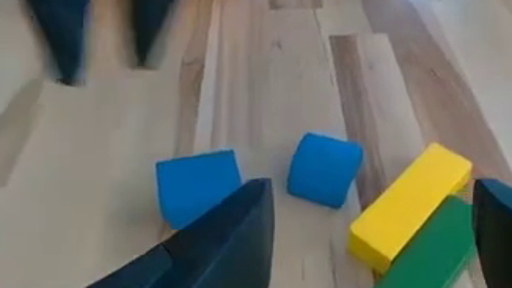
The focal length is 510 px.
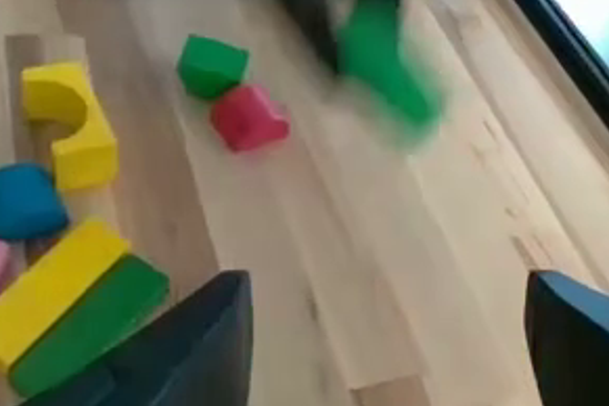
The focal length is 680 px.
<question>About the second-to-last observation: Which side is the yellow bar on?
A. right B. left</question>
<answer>A</answer>
